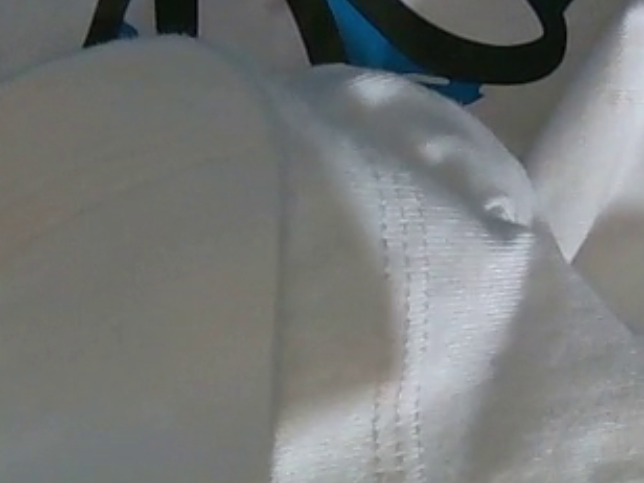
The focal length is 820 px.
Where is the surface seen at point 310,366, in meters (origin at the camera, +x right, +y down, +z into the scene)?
(-0.001, 0.018, 0.114)

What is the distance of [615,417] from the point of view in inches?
4.37

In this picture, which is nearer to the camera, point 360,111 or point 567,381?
point 567,381

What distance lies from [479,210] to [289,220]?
1.17 inches

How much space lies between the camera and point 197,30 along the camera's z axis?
0.165 m

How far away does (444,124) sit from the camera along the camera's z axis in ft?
0.451

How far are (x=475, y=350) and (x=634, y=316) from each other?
7.3cm

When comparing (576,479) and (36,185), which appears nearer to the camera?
(576,479)

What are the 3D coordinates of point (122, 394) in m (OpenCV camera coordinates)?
(-0.030, 0.023, 0.127)

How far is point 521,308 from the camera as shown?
0.386 feet

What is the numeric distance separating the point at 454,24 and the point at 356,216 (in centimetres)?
7.1

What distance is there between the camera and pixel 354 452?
0.359ft

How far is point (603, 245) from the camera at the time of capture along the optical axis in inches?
6.88

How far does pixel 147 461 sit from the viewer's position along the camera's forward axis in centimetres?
12.1

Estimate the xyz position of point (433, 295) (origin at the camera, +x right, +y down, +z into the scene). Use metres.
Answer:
(0.016, 0.008, 0.116)

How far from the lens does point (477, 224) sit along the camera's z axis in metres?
0.123

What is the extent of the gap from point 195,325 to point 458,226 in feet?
0.140

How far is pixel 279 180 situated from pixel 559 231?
65 millimetres

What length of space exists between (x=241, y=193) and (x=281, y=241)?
0.012 meters

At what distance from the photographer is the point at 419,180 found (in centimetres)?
12.7

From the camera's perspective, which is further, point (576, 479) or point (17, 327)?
point (17, 327)
